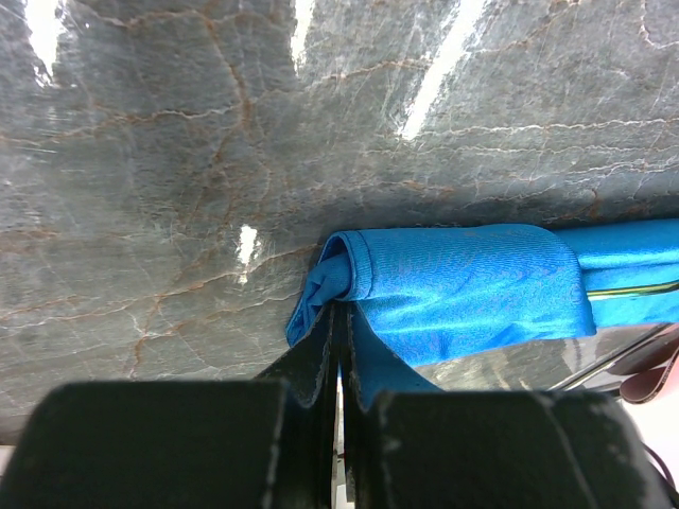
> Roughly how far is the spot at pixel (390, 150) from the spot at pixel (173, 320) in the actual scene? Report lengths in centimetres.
roughly 9.0cm
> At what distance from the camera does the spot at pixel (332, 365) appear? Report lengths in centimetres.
Around 9.0cm.
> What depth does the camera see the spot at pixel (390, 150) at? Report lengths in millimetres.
The camera is 108mm from the spot at pixel (390, 150).
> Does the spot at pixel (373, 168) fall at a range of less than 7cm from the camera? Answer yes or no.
No
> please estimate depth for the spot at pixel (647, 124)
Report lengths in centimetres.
Approximately 13.2cm.
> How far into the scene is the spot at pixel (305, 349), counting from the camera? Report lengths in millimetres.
Maybe 98mm.
